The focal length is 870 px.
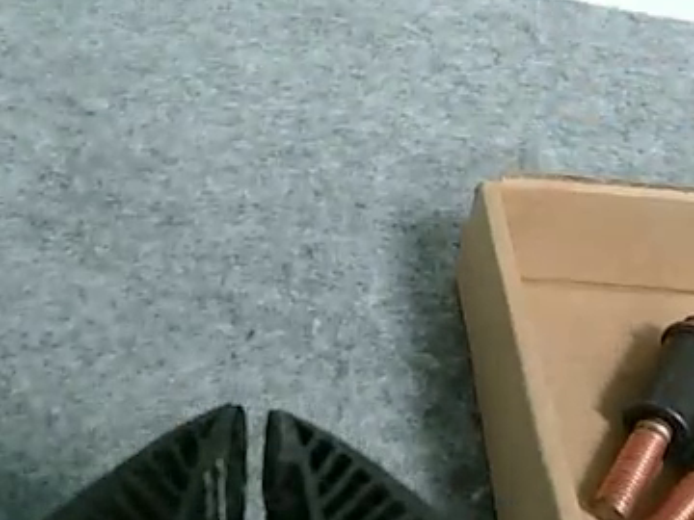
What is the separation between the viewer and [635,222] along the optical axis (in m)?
0.268

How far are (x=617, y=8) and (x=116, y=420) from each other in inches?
13.03

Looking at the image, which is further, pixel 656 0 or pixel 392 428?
pixel 656 0

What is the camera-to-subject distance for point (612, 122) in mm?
361

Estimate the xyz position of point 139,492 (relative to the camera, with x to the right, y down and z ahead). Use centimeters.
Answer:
(-2.4, 2.7, 10.1)

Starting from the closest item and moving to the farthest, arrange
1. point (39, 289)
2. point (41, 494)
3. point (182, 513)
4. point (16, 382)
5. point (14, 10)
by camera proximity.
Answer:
point (182, 513), point (41, 494), point (16, 382), point (39, 289), point (14, 10)

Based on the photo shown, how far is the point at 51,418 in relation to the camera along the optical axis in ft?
0.722

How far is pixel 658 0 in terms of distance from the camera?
431 millimetres

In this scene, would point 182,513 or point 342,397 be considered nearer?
point 182,513

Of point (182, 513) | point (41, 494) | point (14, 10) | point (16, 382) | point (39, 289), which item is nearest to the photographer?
point (182, 513)

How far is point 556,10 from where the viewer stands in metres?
0.424

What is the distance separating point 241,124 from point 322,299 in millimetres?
90

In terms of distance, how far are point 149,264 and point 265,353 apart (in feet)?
0.158

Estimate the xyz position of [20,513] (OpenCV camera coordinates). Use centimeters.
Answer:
(-7.6, 5.9, 20.1)

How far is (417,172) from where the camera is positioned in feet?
1.041

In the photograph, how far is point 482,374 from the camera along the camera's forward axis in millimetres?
239

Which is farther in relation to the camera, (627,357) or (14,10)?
(14,10)

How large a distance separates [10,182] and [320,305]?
11.0 centimetres

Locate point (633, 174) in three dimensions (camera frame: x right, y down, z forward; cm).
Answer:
(10.9, -3.3, 33.7)

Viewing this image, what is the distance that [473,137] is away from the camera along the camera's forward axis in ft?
1.109

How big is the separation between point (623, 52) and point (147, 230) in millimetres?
244

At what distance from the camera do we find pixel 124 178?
0.290m

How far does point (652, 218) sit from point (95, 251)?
17.0 centimetres
